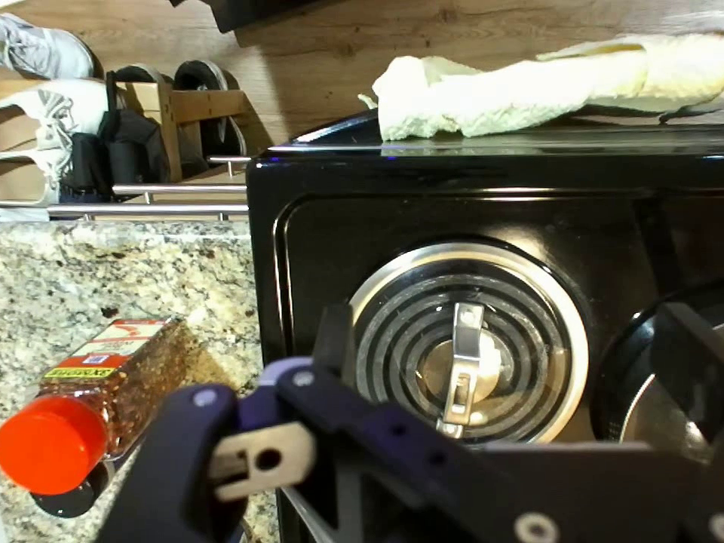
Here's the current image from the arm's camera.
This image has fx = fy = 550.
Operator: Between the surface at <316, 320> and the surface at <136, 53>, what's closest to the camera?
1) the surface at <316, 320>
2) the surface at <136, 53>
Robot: 1) the surface at <316, 320>
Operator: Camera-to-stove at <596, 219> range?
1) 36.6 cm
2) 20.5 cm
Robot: 1) 36.6 cm
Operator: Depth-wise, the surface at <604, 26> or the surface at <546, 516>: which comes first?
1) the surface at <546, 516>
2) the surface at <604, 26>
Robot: 1) the surface at <546, 516>
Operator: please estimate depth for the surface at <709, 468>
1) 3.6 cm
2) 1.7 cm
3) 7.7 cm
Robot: 3) 7.7 cm
